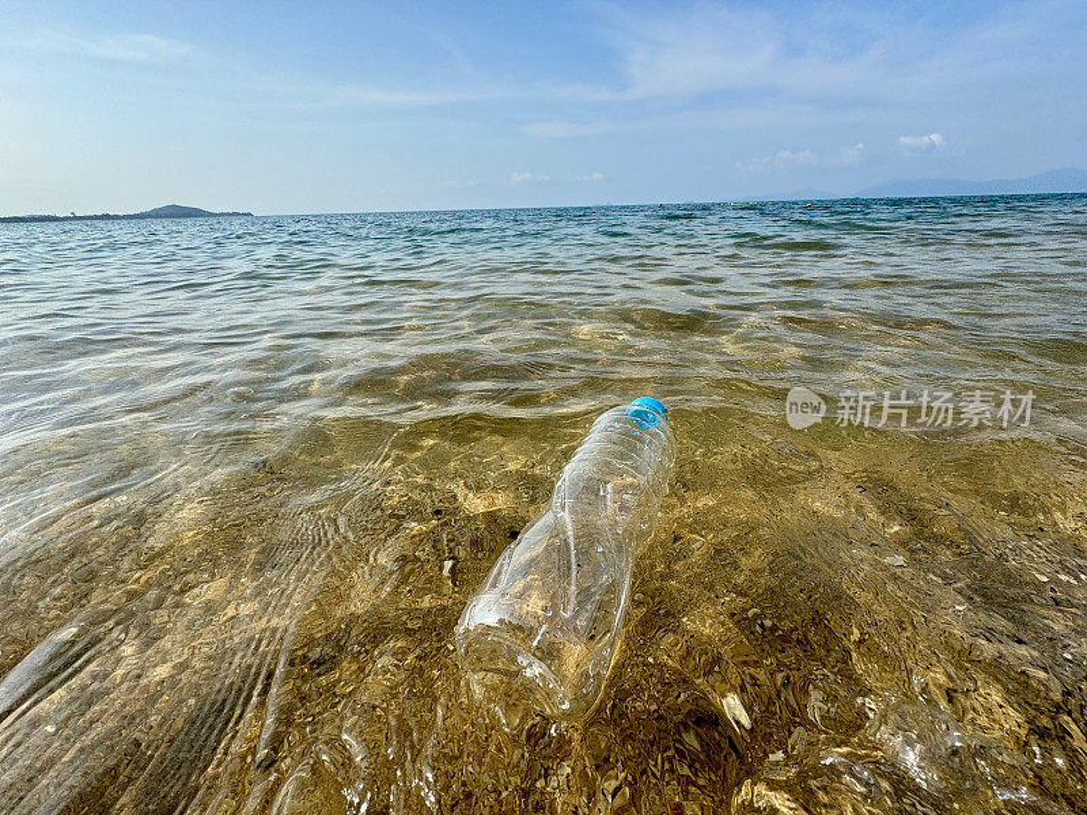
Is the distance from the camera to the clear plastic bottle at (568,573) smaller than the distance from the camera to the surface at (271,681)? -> no
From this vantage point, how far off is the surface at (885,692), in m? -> about 0.222 meters
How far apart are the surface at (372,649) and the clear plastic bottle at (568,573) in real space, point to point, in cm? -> about 10.2 centimeters
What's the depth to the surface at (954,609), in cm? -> about 25.3 centimeters
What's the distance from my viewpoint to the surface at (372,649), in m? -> about 0.246 meters
